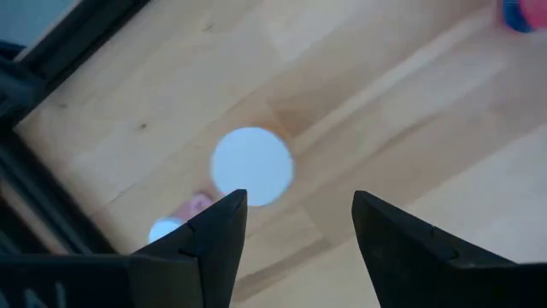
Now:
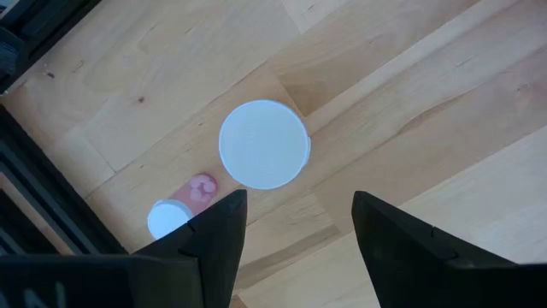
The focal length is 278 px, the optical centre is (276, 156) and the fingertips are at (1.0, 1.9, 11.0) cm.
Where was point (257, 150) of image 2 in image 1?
[246, 171]
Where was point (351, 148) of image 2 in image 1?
[335, 166]
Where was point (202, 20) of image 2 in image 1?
[198, 55]
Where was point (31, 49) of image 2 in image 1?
[46, 82]
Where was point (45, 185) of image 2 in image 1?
[56, 205]
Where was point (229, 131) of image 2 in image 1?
[222, 154]
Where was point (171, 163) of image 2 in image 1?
[171, 183]
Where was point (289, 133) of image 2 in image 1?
[274, 156]
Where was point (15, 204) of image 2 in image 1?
[28, 223]
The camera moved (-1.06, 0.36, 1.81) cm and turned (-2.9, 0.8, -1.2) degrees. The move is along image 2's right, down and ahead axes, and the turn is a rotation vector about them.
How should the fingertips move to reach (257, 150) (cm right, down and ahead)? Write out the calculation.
Match in image 1: (246, 171)
Lens distortion: small
With the camera's turn undone = (246, 171) rotated by (2.9, -0.8, 1.2) degrees = (242, 156)
Shift in x = 242 - 257 = -15 px
Pixels from centre = 242 - 276 = -34 px
Depth = (focal length · move right - pixels from centre · move ahead) / shift = (278 · (-1.06) - (-34) · 1.81) / (-15) = (-294.68 - (-61.54)) / (-15) = -233.14 / (-15) = 15.5 cm
Right of the camera = (x - centre x) · depth / focal length = (257 - 276) · 15.5 / 278 = -1.1 cm
Down from the camera = (y - centre y) · depth / focal length = (150 - 156) · 15.5 / 278 = -0.3 cm
Offset = (right, down, depth) - fingertips = (-1.1, -0.3, 15.5) - (1.0, 1.9, 11.0) = (-2.1, -2.2, 4.5) cm
Is that point where the fingertips would close? no
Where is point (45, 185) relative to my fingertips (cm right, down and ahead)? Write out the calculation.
Match in image 1: (56, 205)
Lens distortion: small
With the camera's turn undone = (56, 205) rotated by (2.9, -0.8, 1.2) degrees = (50, 186)
Shift in x = 50 - 45 = 5 px, too small to triangulate
Depth by eye ≈ 22.2 cm
Right of the camera ≈ -18.7 cm
Down from the camera ≈ 2.4 cm
Offset = (right, down, depth) - fingertips = (-18.7, 2.4, 22.2) - (1.0, 1.9, 11.0) = (-19.7, 0.5, 11.2) cm
Is that point where the fingertips would close? no
